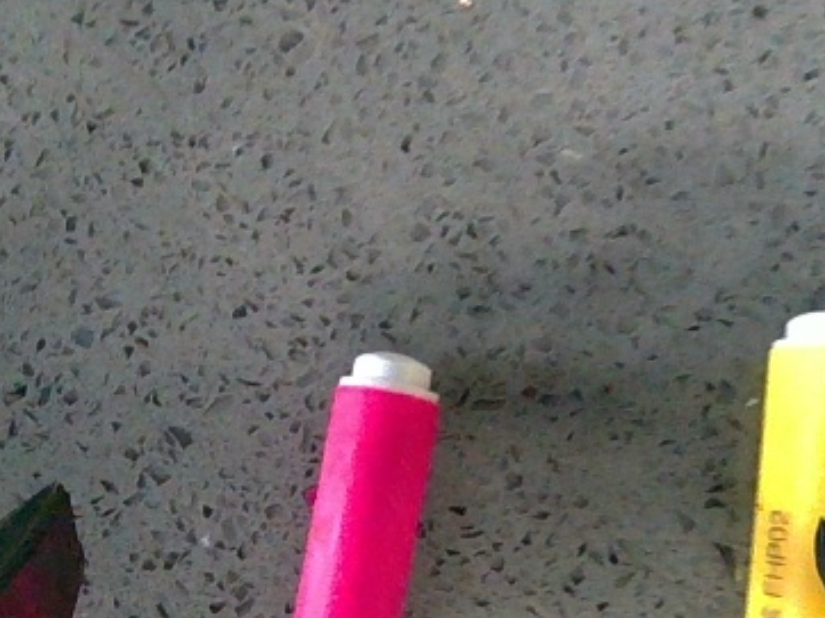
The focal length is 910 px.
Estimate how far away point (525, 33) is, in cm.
14.4
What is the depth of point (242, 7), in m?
0.15
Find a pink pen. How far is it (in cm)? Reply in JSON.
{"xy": [388, 416], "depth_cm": 12.5}
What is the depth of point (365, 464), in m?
0.12
